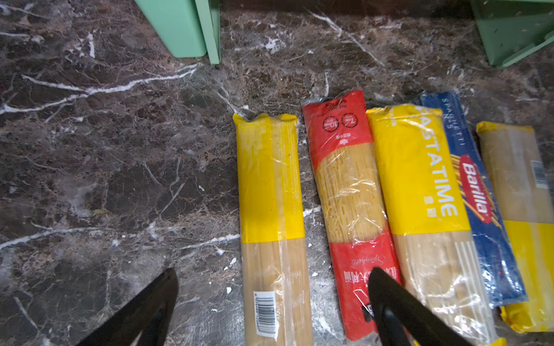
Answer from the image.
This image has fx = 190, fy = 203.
Which edge of the photo, right or left, is the yellow pack @ 406,126 farther from?
Left.
In a per-half count of items, which half's total, left or right, does the yellow-ended pack @ 424,202 not add to?
Left.
Would you disagree or agree with calling it a mistake to say the yellow-ended pack @ 424,202 is left of the gripper from the camera's view?
Agree.
